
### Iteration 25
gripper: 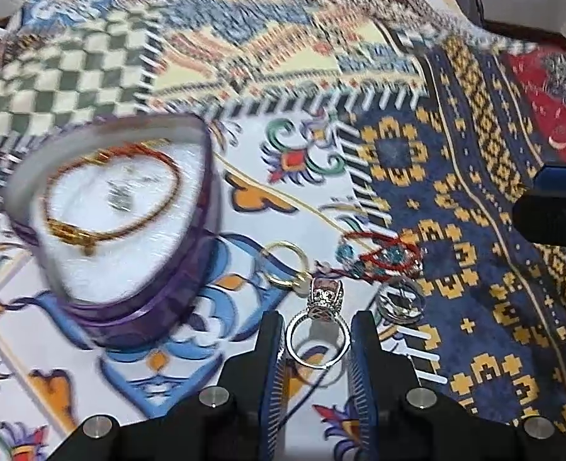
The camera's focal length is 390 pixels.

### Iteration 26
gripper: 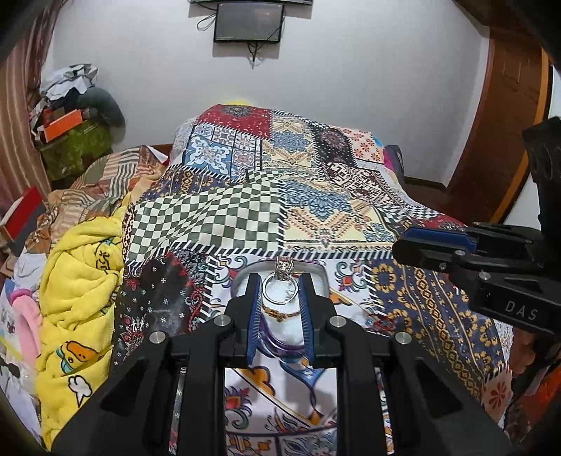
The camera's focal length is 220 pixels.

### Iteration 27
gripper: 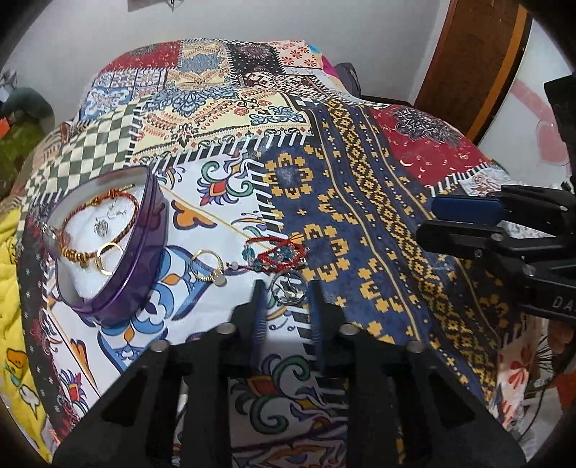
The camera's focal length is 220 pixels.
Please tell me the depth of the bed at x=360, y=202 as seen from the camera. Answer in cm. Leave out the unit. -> 18
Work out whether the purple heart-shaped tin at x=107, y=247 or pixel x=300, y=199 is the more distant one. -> pixel x=300, y=199
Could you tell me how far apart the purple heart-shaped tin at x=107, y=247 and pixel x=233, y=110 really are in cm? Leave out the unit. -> 16
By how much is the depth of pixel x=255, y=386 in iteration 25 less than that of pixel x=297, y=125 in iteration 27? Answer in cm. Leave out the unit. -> 10
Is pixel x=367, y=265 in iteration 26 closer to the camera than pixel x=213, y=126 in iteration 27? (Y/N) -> N
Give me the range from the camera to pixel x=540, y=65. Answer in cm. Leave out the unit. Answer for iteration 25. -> 26
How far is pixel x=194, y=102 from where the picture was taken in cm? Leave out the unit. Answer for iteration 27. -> 19
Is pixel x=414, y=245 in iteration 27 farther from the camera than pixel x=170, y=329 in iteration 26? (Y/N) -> N
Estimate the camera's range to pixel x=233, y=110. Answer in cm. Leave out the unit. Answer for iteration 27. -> 19
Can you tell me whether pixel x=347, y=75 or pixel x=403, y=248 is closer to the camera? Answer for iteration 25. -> pixel x=403, y=248
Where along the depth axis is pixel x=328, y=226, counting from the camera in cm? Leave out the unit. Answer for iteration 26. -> 30
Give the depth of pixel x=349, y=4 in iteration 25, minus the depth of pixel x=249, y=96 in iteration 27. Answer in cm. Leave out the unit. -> 28
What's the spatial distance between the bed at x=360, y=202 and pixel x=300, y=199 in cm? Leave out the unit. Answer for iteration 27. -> 5
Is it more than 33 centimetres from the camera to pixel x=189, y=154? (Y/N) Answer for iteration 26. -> Y
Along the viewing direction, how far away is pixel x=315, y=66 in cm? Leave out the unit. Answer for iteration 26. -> 110
